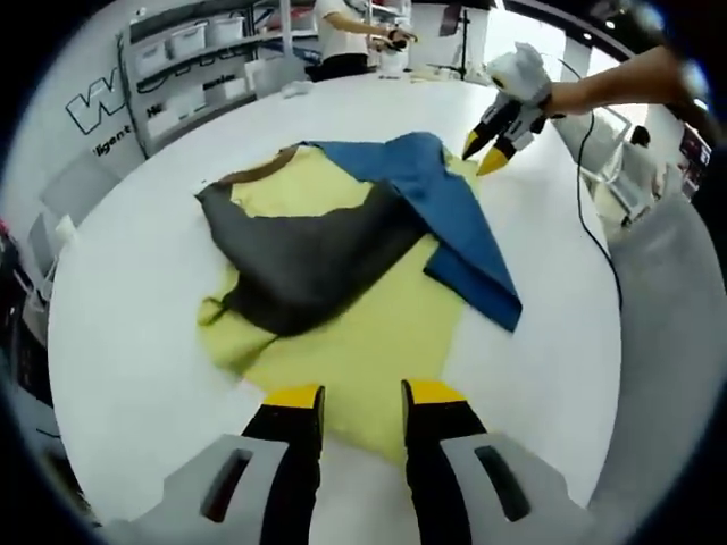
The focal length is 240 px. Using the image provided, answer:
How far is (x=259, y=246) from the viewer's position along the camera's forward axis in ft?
0.59

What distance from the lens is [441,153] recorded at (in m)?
0.28

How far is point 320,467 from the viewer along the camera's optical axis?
0.339 feet

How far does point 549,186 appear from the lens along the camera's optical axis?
0.29m

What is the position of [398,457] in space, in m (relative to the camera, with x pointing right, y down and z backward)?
(0.017, 0.102, -0.105)

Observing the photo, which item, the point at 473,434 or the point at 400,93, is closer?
the point at 473,434

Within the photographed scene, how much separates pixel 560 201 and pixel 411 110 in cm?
42.0

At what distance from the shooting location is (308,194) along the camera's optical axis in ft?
0.82

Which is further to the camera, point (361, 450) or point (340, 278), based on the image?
point (340, 278)

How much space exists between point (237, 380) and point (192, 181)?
364mm

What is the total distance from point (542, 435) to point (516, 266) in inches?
5.80

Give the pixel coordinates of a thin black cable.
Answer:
(578, 186)

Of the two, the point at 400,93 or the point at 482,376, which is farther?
the point at 400,93

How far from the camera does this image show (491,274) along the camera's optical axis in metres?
0.17

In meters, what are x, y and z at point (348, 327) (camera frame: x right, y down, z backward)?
(-0.013, 0.036, -0.155)

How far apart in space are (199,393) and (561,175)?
0.60 metres

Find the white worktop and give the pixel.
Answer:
(126, 294)

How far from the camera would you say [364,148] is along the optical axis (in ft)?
1.04

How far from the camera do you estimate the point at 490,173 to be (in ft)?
0.98
